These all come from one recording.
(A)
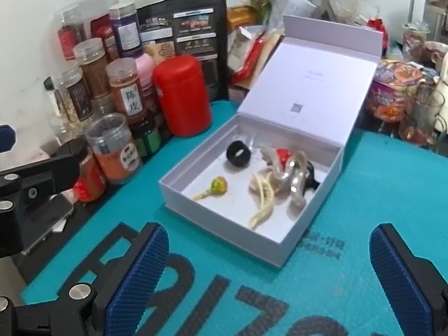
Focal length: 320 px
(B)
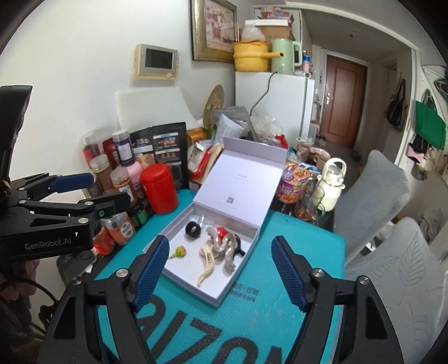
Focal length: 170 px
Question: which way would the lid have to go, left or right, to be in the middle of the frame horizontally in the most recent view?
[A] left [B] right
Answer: B

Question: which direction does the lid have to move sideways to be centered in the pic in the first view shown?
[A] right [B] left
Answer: B

